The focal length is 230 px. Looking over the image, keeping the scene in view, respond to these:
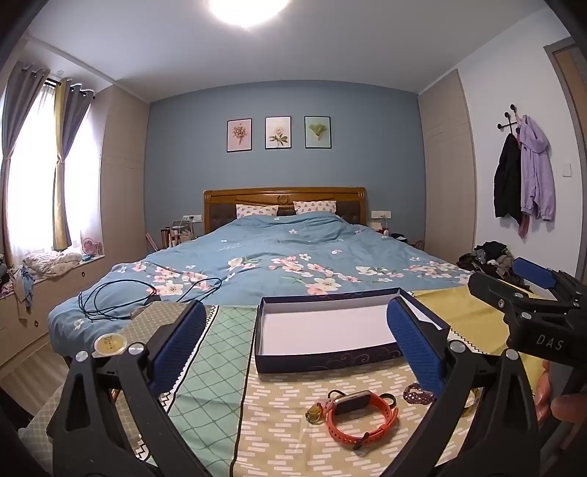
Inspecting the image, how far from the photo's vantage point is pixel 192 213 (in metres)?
2.512

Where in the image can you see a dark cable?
(121, 297)

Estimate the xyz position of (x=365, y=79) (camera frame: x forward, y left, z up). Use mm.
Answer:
(2186, -847, 1924)

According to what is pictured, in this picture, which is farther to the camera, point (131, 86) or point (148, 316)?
point (131, 86)

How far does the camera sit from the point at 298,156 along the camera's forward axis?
2.438m

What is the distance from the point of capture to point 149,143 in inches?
93.00

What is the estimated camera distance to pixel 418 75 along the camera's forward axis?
183.6cm

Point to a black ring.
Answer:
(389, 396)

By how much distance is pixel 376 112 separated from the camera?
2361 millimetres

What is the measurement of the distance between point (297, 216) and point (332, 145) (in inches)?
38.32

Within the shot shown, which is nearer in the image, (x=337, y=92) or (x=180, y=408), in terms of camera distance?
(x=180, y=408)

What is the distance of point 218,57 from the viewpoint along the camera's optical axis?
5.390ft

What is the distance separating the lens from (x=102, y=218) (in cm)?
169.7

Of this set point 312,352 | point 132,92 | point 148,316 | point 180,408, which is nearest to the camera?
point 180,408

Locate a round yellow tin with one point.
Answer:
(110, 345)

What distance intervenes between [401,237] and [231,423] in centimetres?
269.6

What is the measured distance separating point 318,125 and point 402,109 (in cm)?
117.1

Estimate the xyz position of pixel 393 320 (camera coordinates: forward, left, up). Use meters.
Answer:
(0.102, -0.049, -0.043)

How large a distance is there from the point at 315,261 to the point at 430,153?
229.4cm

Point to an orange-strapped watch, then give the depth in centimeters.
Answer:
[361, 415], 17.8 centimeters

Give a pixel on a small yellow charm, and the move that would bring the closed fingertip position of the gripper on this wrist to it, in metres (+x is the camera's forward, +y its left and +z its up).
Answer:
(314, 417), offset (0.046, -0.020, -0.150)

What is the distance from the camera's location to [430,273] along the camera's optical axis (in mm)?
844
